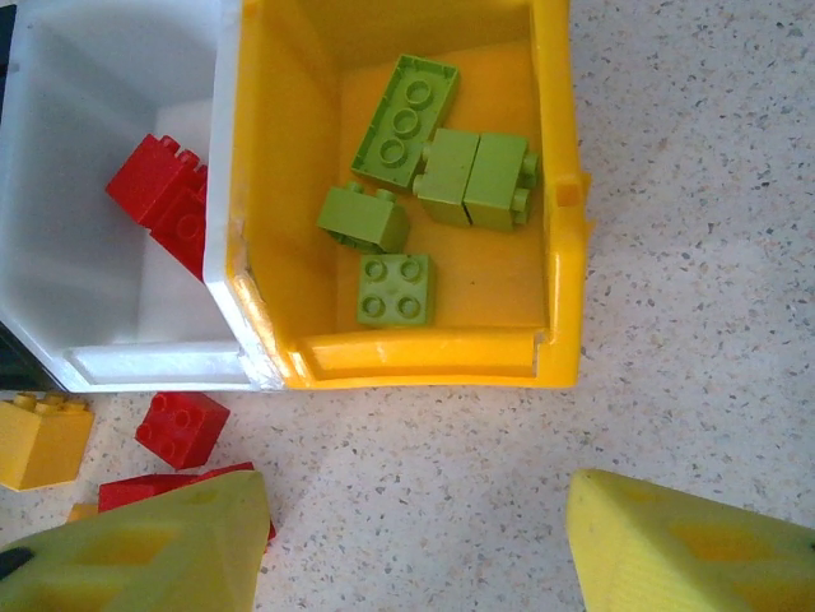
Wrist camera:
Would pulling the orange-yellow brick at (43, 432) toward the green brick at (372, 223) mean dragging it to the left in the image?
Answer:
No.
In a left-right mirrored copy of the photo, which side of the lime green lego at (397, 283) is the orange-yellow brick at (43, 432) on, left or right?
Answer:
Right.
Suppose the gripper picks items starting from the bottom of the frame and working up. Which of the green brick at (372, 223) or the orange-yellow brick at (43, 432) does it pick first?
Answer:
The orange-yellow brick.
